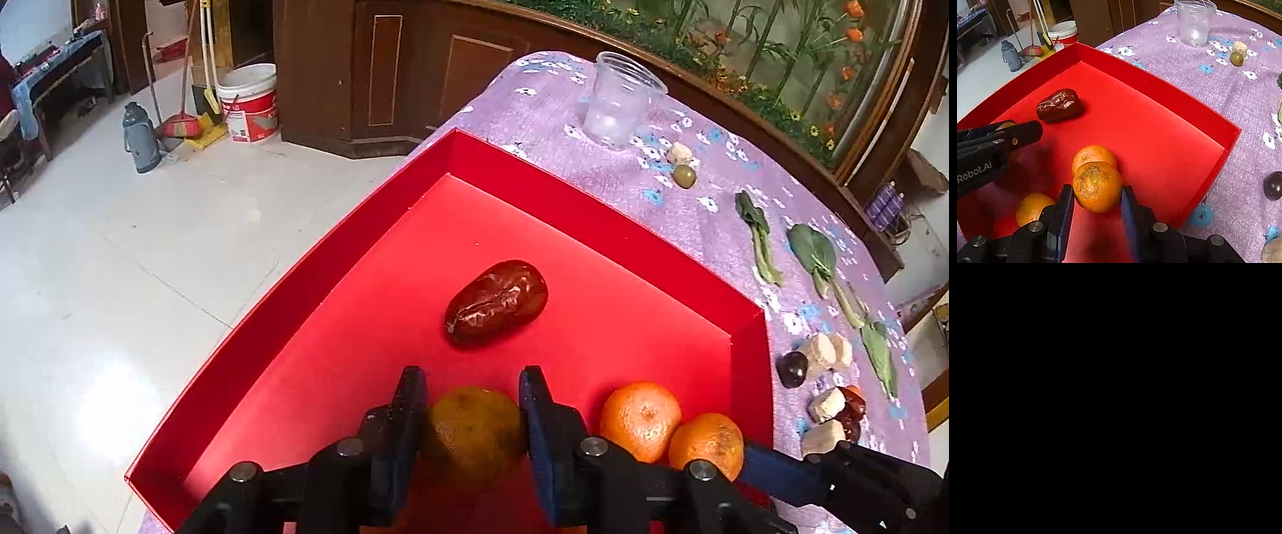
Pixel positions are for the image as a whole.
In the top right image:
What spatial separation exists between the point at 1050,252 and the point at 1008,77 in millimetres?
2158

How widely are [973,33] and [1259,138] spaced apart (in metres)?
4.144

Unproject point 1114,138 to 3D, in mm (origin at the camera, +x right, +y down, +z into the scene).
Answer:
(-5, 7, 188)

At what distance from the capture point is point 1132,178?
0.163 m

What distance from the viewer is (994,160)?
0.086m

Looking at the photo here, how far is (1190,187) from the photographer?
15.5 centimetres

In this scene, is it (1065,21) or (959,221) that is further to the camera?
(1065,21)

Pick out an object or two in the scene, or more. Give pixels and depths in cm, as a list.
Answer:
- orange tangerine (1097, 186): 10.7 cm
- purple cloth (1239, 112): 20.7 cm

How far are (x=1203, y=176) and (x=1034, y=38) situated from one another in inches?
96.88

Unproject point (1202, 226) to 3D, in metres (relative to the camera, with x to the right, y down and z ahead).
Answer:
(0.071, 0.077, 0.135)

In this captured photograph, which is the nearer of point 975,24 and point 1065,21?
point 1065,21

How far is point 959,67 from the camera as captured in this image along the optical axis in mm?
2380

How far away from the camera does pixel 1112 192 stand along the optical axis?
108mm

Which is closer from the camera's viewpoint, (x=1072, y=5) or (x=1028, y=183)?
(x=1028, y=183)

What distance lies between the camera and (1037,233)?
0.223 ft

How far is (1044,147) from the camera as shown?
0.185 metres

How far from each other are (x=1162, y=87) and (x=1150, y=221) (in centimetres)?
14.5

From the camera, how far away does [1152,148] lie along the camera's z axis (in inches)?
7.08
